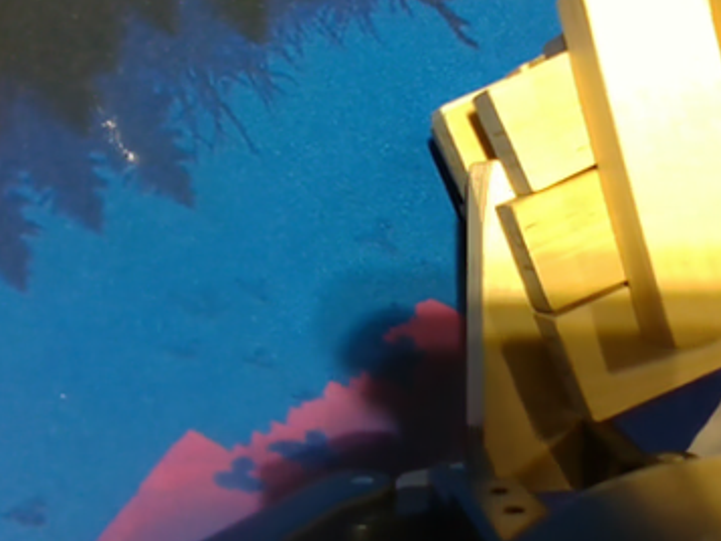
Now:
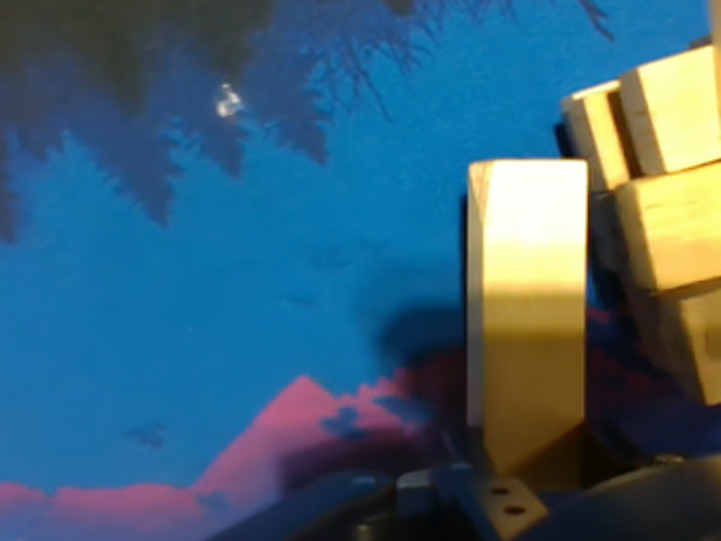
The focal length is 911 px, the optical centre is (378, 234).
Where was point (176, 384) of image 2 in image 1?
[56, 456]
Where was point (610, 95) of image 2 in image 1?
[470, 115]
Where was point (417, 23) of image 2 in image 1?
[274, 49]
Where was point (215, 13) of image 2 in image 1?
[55, 58]
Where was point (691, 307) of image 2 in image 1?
[569, 324]
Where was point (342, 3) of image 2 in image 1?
[191, 35]
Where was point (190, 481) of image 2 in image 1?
out of view
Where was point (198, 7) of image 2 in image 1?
[37, 54]
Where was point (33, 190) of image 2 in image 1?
out of view
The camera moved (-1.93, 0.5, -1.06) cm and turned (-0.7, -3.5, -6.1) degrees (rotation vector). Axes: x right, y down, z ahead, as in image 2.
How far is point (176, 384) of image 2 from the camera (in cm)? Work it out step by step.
Same point in image 1: (56, 456)
Lens distortion: small
Without the rotation = (56, 456) rotated by (0.7, 3.5, 6.1) degrees = (98, 408)
Shift in x = 98 - 176 = -78 px
Pixels from centre = 98 - 378 = -280 px
Depth = (focal length * move right - pixels from centre * move ahead) / shift = (911 * (-1.93) - (-280) * (-1.06)) / (-78) = (-1758.23 - 296.8) / (-78) = -2055.03 / (-78) = 26.3 cm
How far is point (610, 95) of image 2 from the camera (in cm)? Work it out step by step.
Same point in image 1: (470, 115)
Lens distortion: small
Without the rotation = (470, 115) rotated by (0.7, 3.5, 6.1) degrees = (540, 116)
Shift in x = 540 - 610 = -70 px
Pixels from centre = 540 - 378 = 162 px
Depth = (focal length * move right - pixels from centre * move ahead) / shift = (911 * (-1.93) - 162 * (-1.06)) / (-70) = (-1758.23 - (-171.72)) / (-70) = -1586.51 / (-70) = 22.7 cm
